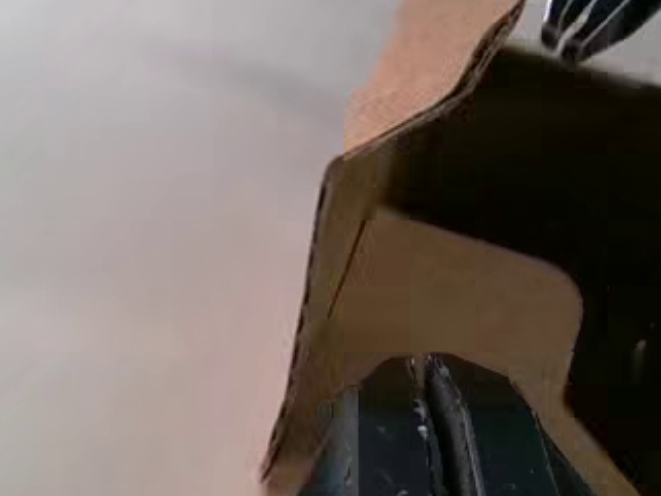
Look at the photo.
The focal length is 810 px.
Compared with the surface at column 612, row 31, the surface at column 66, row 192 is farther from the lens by 62 mm.
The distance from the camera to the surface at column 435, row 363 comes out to 85 mm.
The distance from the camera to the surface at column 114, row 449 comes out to 156 mm.
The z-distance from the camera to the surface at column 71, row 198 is 196 mm.
